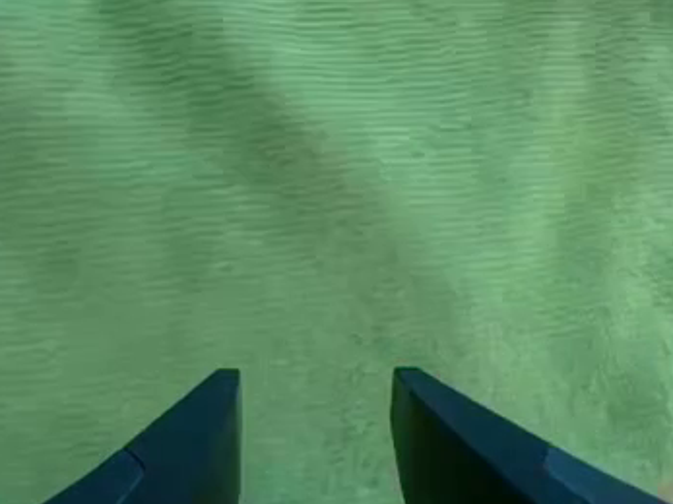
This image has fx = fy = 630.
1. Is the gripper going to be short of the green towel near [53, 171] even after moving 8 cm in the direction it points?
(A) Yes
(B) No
(B) No
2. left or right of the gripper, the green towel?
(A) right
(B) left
(B) left
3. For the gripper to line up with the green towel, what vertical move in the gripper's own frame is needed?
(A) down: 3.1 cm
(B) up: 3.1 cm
(B) up: 3.1 cm
